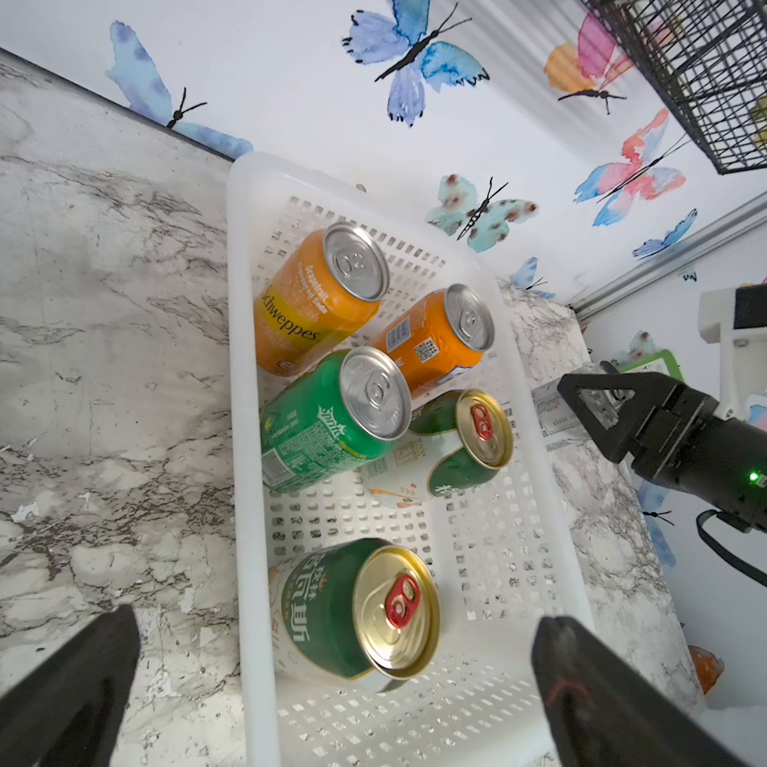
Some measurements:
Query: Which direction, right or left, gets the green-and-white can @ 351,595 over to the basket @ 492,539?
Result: Right.
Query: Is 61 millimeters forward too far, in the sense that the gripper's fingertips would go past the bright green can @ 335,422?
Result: Nope.
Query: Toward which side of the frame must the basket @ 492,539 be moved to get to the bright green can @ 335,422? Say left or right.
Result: Left.
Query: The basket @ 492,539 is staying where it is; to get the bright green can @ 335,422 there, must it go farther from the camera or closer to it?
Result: Farther.
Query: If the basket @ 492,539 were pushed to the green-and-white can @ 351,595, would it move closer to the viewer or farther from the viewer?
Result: Closer.
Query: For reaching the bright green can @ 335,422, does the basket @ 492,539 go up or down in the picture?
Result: Up.
